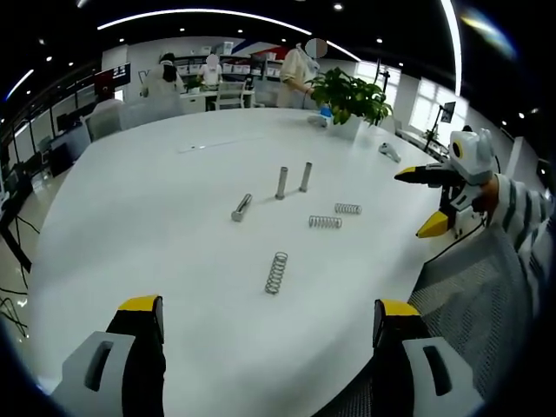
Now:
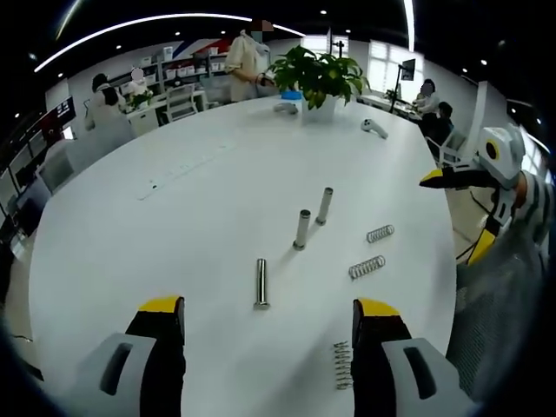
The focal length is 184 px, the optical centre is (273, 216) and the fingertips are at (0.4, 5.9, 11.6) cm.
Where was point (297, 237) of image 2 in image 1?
[278, 188]
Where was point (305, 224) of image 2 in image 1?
[284, 177]
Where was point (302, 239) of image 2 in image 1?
[281, 189]
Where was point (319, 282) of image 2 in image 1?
[283, 219]
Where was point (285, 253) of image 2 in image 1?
[267, 198]
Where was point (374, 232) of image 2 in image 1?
[343, 205]
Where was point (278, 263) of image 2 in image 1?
[260, 201]
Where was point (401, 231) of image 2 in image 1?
[370, 215]
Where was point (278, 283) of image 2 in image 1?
[255, 211]
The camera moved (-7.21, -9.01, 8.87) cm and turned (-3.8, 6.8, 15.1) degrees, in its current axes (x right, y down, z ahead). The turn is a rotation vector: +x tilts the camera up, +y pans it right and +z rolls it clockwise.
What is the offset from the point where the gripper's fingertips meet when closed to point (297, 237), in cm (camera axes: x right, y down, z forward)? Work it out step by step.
In image 1: (278, 188)
Lens distortion: small
Corrected for the turn = (278, 188) rotated by (3.8, -6.8, -15.1) degrees = (247, 178)
Disparity in y = 178 − 237 = -59 px
Pixels from centre = 178 − 216 = -38 px
Depth = (focal length × move down − pixels from centre × move ahead) ÷ disparity = (184 × (-9.01) − (-38) × 8.87) ÷ (-59) = (-1657.84 − (-337.06)) ÷ (-59) = -1320.78 ÷ (-59) = 22.4 cm
Right of the camera = (x − centre x) × depth ÷ focal length = (297 − 273) × 22.4 ÷ 184 = 2.9 cm
Down from the camera = (y − centre y) × depth ÷ focal length = (237 − 216) × 22.4 ÷ 184 = 2.6 cm
From the fingertips = (right, down, depth) − fingertips = (2.9, 2.6, 22.4) − (0.4, 5.9, 11.6) = (2.5, -3.3, 10.8) cm
Between the fingers? no
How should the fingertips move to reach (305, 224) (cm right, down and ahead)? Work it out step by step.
In image 1: (284, 177)
Lens distortion: small
Corrected for the turn = (284, 177) rotated by (3.8, -6.8, -15.1) degrees = (250, 165)
Disparity in y = 165 − 224 = -59 px
Pixels from centre = 165 − 216 = -51 px
Depth = (focal length × move down − pixels from centre × move ahead) ÷ disparity = (184 × (-9.01) − (-51) × 8.87) ÷ (-59) = (-1657.84 − (-452.37)) ÷ (-59) = -1205.47 ÷ (-59) = 20.4 cm
Right of the camera = (x − centre x) × depth ÷ focal length = (305 − 273) × 20.4 ÷ 184 = 3.5 cm
Down from the camera = (y − centre y) × depth ÷ focal length = (224 − 216) × 20.4 ÷ 184 = 0.9 cm
From the fingertips = (right, down, depth) − fingertips = (3.5, 0.9, 20.4) − (0.4, 5.9, 11.6) = (3.1, -5.0, 8.8) cm
Between the fingers? no
